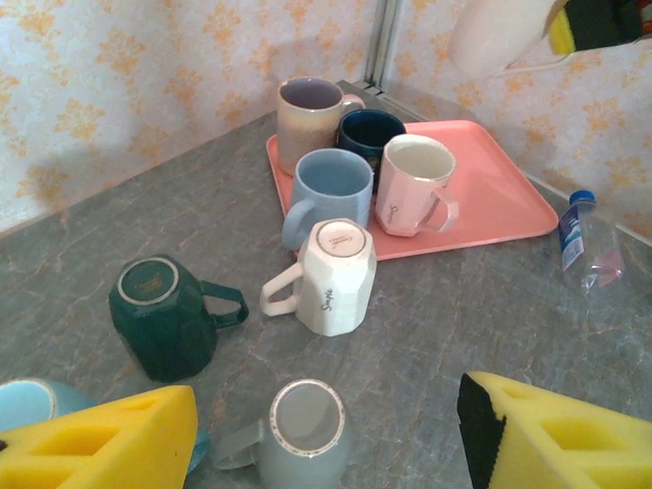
1. How far away from the viewer does the green mug at 163,326 sit?
Roughly 32.1 centimetres from the viewpoint.
2. How far away from the viewer does the point at 434,93 sit?
Roughly 77.8 centimetres from the viewpoint.
3. How far away from the viewer does the point at 451,112 sit?
Roughly 77.3 centimetres from the viewpoint.
4. How far away from the viewer does the point at 170,18 sit?
Roughly 49.0 centimetres from the viewpoint.
5. How far away from the viewer does the point at 609,377 sit?
Roughly 42.4 centimetres from the viewpoint.
6. How far away from the viewer does the point at 522,229 sit?
Roughly 55.4 centimetres from the viewpoint.
